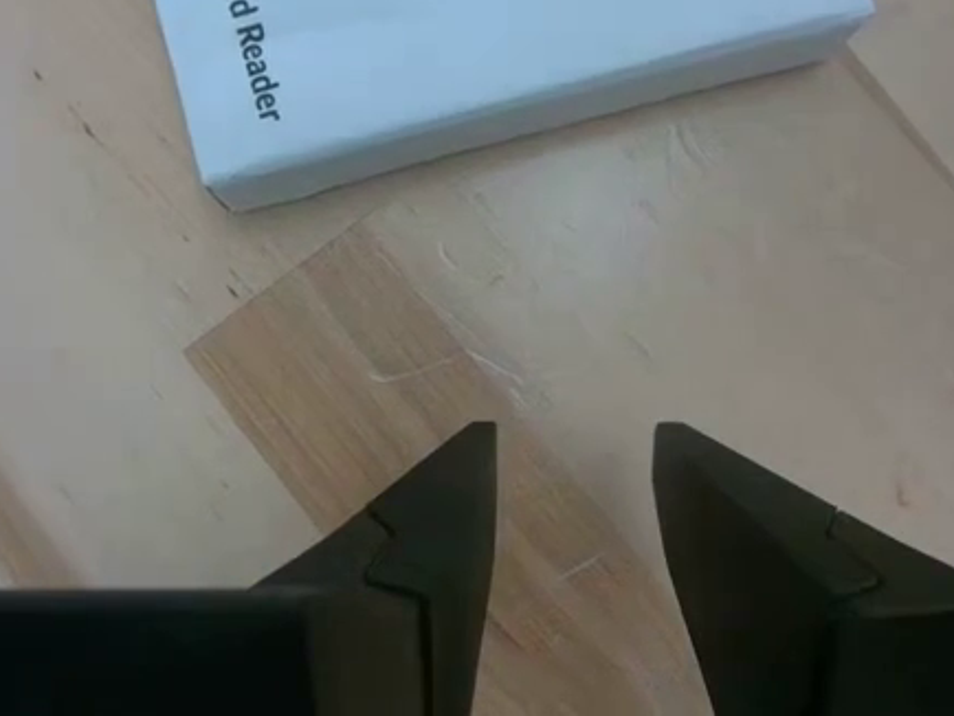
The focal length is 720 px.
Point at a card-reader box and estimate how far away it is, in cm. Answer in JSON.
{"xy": [462, 36], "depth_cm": 11.0}
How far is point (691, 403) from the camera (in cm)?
12.2
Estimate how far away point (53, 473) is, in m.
0.11
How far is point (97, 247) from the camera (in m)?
0.12
